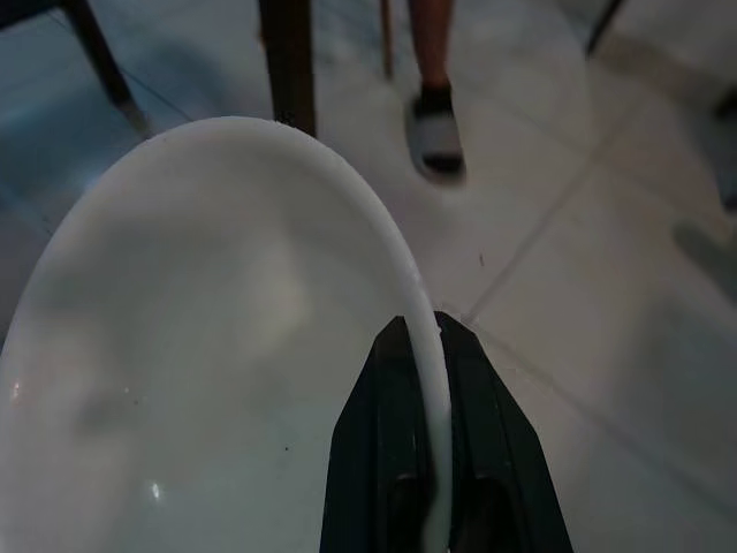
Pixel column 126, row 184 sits 132 mm from the camera.
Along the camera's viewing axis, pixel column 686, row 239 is 938 mm out.
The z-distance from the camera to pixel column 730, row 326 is 862 mm.
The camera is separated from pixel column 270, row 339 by 135 mm.
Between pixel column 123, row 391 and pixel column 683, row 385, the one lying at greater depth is pixel column 683, row 385.
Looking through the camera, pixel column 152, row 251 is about 142 mm away.
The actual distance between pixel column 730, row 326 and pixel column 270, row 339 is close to 1015 mm.
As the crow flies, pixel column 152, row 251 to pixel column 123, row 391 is 45 mm.
